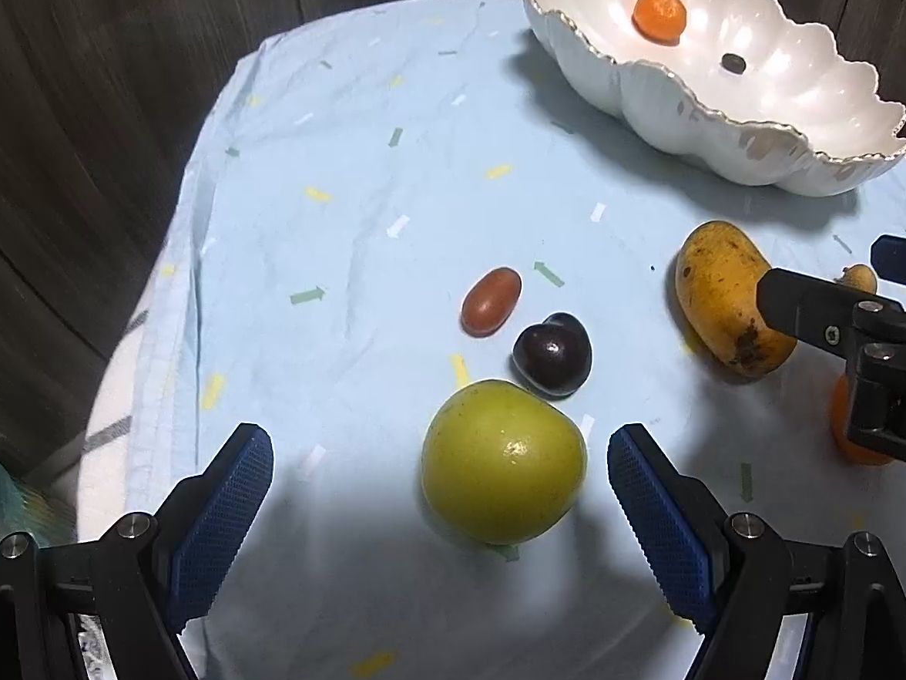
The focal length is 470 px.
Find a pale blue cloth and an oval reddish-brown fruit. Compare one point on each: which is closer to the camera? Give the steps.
Pale blue cloth: pixel (369, 163), depth ≈ 24.3 cm
Oval reddish-brown fruit: pixel (492, 301), depth ≈ 17.6 cm
Depths: 17.6 < 24.3
Closer: oval reddish-brown fruit
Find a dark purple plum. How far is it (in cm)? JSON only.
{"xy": [554, 355], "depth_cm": 15.4}
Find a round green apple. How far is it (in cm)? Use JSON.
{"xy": [501, 461], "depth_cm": 11.2}
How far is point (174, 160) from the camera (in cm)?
42.7
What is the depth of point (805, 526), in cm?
12.4
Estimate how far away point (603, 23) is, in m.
0.318
